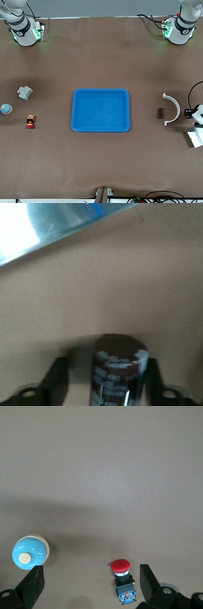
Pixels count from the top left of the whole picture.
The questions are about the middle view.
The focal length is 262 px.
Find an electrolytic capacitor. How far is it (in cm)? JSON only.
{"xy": [118, 383], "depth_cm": 13.0}
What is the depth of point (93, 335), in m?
0.154
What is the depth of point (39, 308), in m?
0.148
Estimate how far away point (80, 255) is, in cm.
14.0
